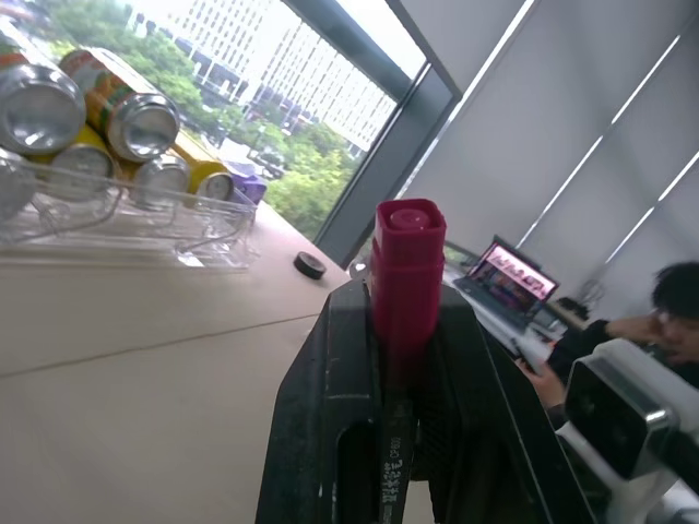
Prompt: When you look at this photo, can you tell me which of the two, pixel column 197, row 216 or pixel column 49, row 225, is positioned farther away from the camera that took it?
Response: That would be pixel column 197, row 216.

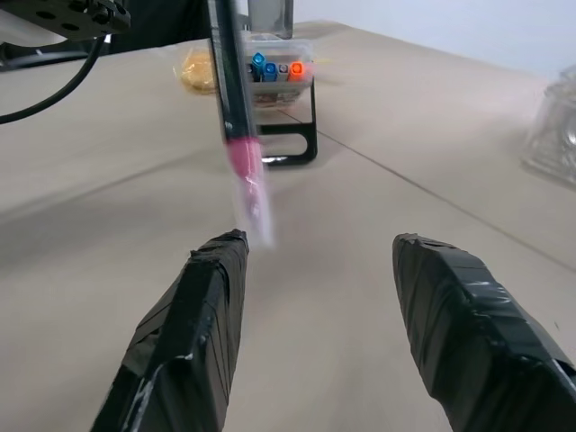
Prompt: When you look at this photo, can you tell me which of the two, the black pen holder near column 307, row 131 or pixel column 238, row 253, is positioned farther away from the camera that took it?
Response: That would be the black pen holder near column 307, row 131.

